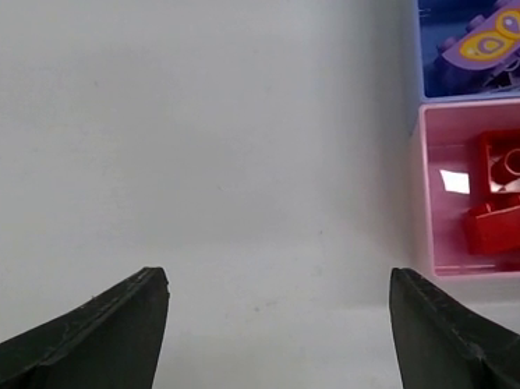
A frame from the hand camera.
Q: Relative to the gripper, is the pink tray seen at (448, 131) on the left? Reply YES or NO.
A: NO
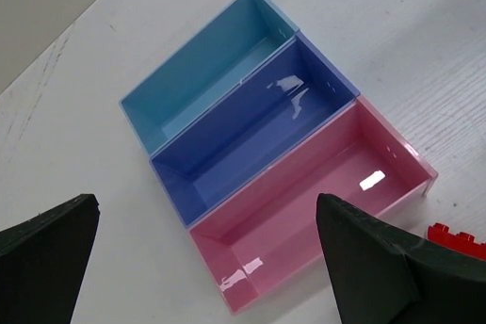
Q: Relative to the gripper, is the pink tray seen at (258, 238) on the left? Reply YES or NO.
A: NO
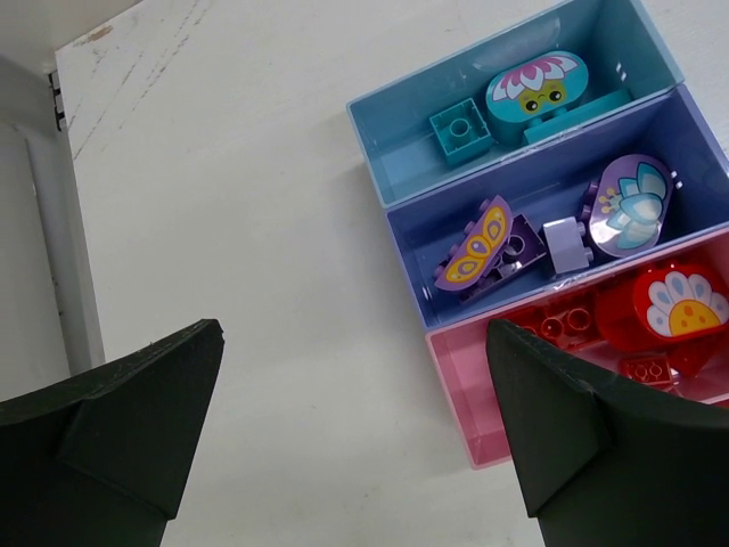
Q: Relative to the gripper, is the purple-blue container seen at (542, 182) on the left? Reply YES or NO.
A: NO
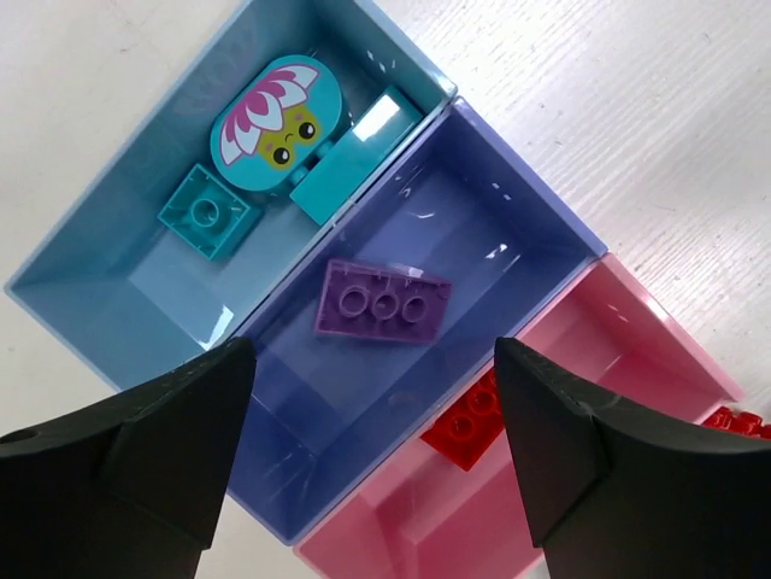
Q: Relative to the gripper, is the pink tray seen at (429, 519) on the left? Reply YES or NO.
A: NO
